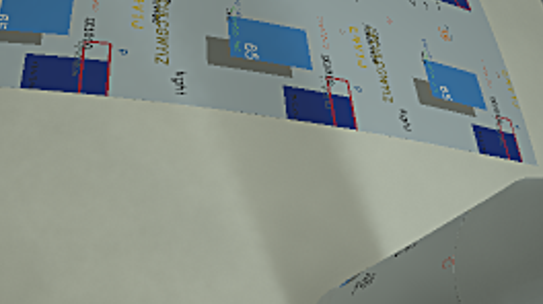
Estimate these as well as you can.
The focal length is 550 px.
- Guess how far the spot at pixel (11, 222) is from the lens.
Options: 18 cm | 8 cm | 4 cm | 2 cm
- 18 cm
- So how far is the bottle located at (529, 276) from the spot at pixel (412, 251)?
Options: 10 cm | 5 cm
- 5 cm
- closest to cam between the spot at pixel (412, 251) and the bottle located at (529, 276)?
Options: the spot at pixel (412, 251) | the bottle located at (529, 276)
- the bottle located at (529, 276)
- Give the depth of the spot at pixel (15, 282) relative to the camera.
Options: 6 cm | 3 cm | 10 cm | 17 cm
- 17 cm
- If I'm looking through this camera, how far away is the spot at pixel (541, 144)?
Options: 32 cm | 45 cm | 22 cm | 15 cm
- 32 cm
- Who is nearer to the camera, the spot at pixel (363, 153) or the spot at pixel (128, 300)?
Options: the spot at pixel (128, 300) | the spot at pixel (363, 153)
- the spot at pixel (128, 300)
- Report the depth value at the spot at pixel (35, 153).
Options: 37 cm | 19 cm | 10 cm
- 19 cm
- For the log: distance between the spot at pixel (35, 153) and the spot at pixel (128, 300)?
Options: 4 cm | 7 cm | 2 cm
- 7 cm
